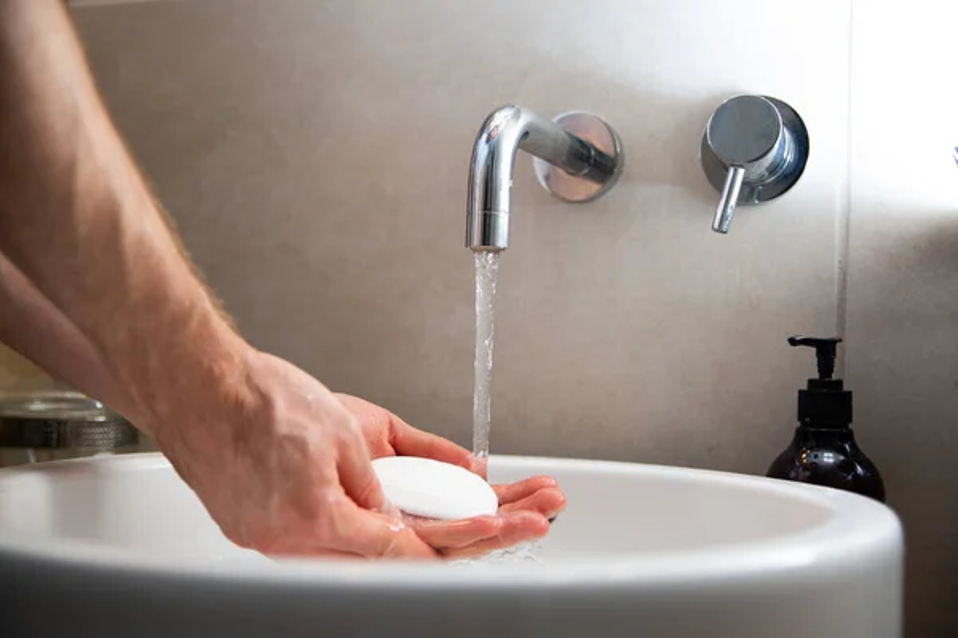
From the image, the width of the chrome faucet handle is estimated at 7.6 centimeters.
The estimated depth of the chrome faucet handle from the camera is 109.2 centimeters.
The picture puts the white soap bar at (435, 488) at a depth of 96.9 centimeters.
